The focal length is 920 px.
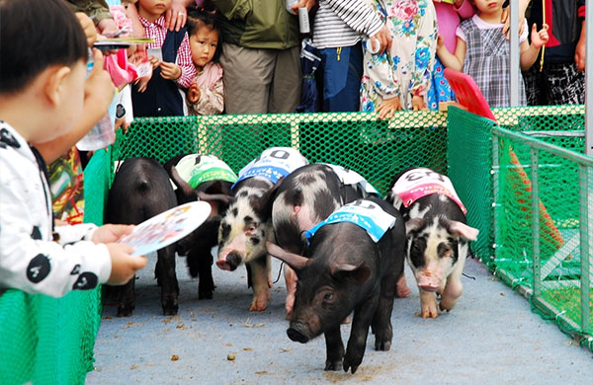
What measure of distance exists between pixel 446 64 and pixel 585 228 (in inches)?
154

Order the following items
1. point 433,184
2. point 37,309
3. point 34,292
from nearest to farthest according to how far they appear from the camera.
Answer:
point 34,292
point 37,309
point 433,184

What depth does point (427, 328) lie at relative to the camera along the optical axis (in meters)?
5.75

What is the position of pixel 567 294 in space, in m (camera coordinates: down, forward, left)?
(0.63, 5.72, -1.68)

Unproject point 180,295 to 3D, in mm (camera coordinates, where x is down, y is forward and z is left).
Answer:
(757, 6766, 852)

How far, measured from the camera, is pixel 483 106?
732 cm

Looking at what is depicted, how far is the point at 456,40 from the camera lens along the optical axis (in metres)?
8.90

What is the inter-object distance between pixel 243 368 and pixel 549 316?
6.56 feet

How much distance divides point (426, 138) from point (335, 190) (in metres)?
2.53

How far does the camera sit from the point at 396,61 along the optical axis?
27.3 feet

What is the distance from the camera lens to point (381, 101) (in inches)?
327

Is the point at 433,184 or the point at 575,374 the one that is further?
the point at 433,184

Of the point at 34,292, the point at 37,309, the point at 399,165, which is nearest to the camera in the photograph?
the point at 34,292

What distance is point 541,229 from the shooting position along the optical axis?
6.32 m

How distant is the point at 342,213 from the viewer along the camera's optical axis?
5.06 m

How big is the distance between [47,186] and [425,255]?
12.2 feet

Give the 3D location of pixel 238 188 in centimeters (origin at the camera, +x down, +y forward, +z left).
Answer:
(-3, 639, 40)

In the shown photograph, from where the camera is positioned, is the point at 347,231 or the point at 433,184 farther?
the point at 433,184

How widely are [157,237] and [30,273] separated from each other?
361 mm

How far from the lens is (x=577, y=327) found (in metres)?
5.34

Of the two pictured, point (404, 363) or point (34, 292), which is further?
point (404, 363)

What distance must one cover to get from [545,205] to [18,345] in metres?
4.69

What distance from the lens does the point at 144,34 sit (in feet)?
26.3
